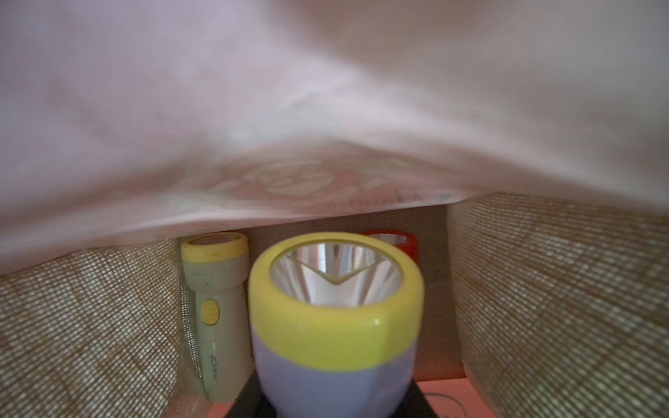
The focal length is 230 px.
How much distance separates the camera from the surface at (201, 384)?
178 mm.
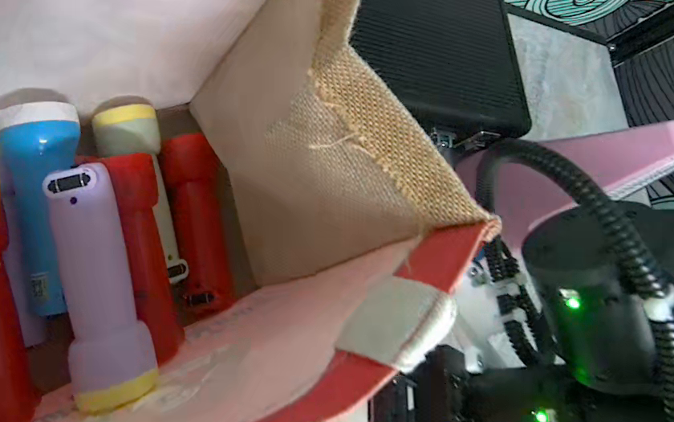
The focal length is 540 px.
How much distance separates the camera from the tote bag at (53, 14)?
261 mm.
